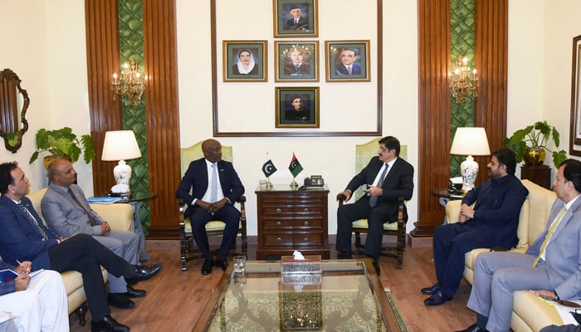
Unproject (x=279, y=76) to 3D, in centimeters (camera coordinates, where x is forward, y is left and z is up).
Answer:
(643, 14, 108)

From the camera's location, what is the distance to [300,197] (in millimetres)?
5902

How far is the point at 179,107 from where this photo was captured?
650cm

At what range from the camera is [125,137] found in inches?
232

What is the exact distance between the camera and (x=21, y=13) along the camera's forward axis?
5.75 m

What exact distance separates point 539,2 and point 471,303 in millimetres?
4139

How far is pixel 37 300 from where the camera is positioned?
3.42m

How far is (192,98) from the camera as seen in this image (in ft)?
21.3

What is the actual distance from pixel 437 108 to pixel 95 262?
168 inches

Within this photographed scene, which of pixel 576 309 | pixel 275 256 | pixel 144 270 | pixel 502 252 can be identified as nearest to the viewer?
pixel 576 309

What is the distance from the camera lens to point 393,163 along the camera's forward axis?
580 centimetres

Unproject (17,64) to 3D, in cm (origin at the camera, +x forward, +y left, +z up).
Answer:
(569, 291, 109)

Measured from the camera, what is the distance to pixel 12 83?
5.55 m

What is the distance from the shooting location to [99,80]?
644 centimetres

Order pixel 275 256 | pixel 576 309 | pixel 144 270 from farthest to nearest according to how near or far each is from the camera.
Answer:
pixel 275 256
pixel 144 270
pixel 576 309

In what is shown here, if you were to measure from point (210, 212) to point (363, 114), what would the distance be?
220 centimetres

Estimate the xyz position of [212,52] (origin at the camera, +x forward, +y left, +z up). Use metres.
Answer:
(6.40, 0.93, 1.36)

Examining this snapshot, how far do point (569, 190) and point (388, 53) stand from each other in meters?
3.25

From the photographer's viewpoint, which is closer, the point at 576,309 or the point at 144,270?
the point at 576,309

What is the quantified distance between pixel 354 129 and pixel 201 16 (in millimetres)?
2297

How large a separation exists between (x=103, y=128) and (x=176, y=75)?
110cm
